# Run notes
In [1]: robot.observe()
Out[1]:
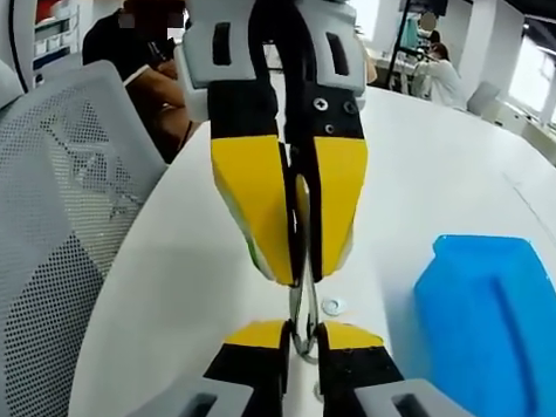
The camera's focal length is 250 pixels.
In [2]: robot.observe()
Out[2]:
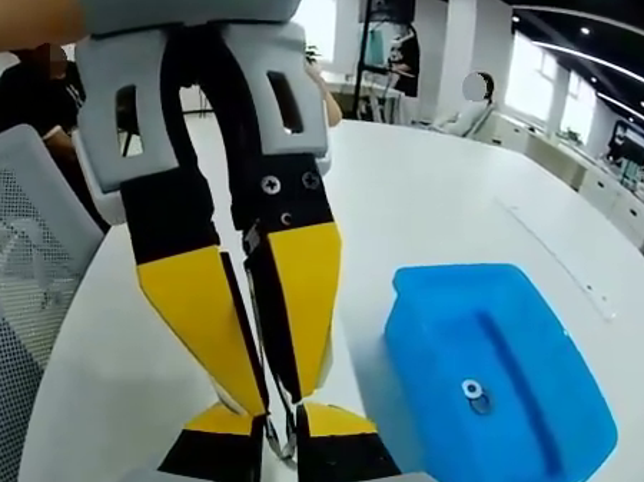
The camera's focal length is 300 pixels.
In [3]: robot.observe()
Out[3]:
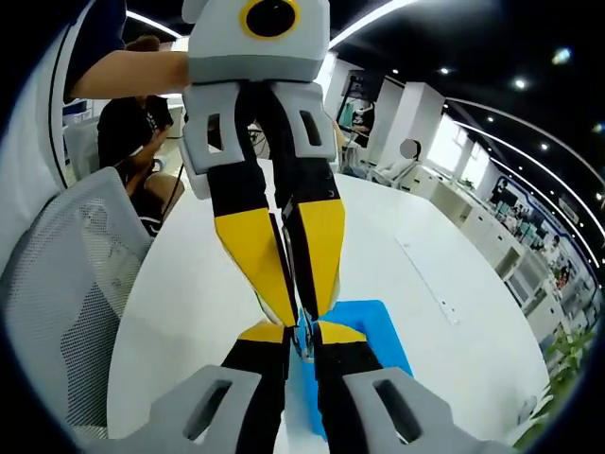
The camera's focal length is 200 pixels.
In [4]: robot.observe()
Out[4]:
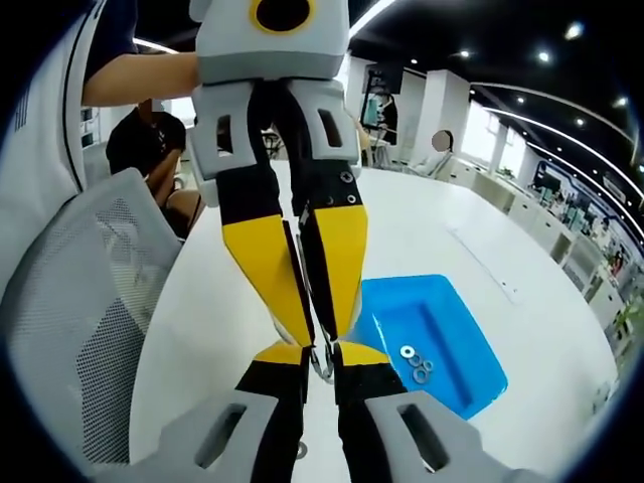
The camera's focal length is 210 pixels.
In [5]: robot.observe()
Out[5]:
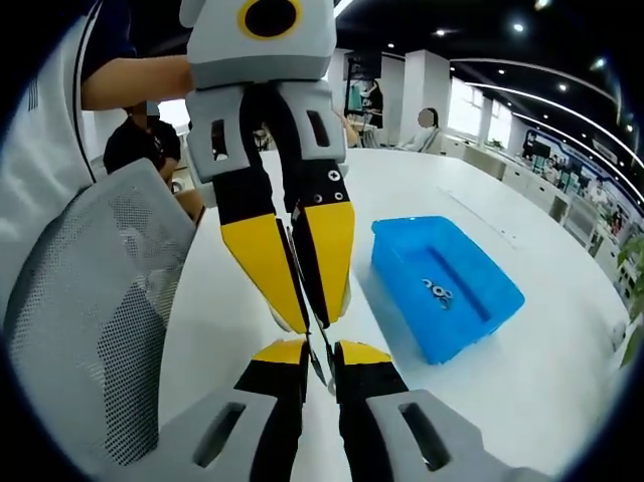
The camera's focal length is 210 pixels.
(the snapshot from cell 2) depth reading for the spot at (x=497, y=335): 21.2 centimeters
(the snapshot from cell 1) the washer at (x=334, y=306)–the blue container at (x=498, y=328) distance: 15.0 centimeters
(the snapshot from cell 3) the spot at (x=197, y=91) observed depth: 7.7 centimeters
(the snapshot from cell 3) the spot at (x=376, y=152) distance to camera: 423.8 centimeters
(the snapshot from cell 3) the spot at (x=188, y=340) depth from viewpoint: 18.7 centimeters
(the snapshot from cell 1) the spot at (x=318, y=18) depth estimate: 8.8 centimeters
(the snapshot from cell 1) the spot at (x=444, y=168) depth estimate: 32.0 centimeters
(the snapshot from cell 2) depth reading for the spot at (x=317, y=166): 8.7 centimeters
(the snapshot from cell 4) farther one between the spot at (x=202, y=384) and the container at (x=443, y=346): The container at (x=443, y=346)
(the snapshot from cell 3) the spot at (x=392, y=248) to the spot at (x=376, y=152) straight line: 446.0 centimeters
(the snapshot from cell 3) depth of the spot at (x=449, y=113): 342.5 centimeters
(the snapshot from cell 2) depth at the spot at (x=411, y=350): 16.6 centimeters
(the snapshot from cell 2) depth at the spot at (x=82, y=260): 23.8 centimeters
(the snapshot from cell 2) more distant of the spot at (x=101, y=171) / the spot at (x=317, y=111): The spot at (x=317, y=111)
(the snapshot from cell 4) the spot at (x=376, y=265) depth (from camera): 32.3 centimeters
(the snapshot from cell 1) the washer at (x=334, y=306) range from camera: 15.9 centimeters
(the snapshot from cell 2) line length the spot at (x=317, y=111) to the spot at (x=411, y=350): 14.1 centimeters
